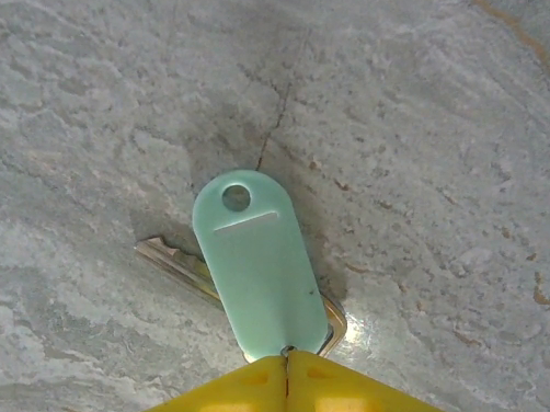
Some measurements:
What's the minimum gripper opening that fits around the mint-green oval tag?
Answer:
About 0.022 meters
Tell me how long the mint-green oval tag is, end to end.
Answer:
About 0.043 meters
